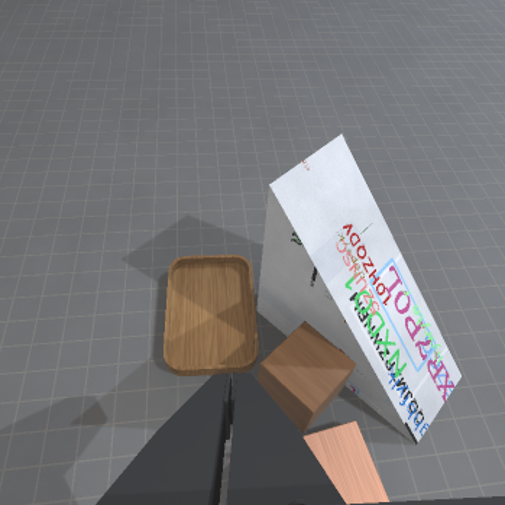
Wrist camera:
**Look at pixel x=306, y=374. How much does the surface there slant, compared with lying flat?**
0 deg

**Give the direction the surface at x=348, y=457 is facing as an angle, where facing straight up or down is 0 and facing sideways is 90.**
0 deg

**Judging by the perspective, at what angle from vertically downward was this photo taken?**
38 deg

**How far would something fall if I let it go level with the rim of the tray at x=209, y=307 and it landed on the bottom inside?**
0.3 in

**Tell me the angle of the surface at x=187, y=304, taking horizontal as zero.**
0 deg

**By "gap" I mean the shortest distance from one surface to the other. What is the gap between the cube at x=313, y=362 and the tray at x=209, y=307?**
0.5 in

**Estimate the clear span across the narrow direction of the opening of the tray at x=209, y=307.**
2.3 in

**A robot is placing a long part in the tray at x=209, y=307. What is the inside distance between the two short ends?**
3.5 in

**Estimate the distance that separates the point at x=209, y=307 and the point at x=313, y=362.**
3.8 in

